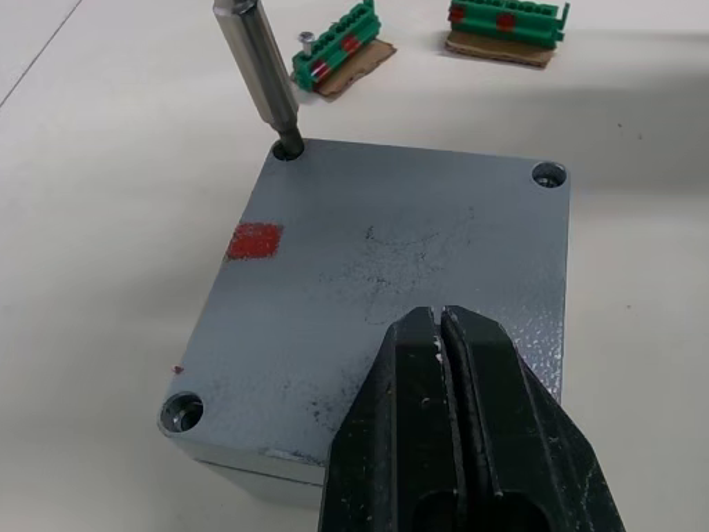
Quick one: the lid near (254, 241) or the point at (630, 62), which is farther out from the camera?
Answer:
point at (630, 62)
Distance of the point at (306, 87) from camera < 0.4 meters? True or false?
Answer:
true
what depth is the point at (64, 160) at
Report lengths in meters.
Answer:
0.236
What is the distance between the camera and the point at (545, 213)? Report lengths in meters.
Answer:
0.116
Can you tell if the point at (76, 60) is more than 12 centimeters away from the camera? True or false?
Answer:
true
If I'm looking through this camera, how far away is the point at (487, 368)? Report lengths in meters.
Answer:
0.072
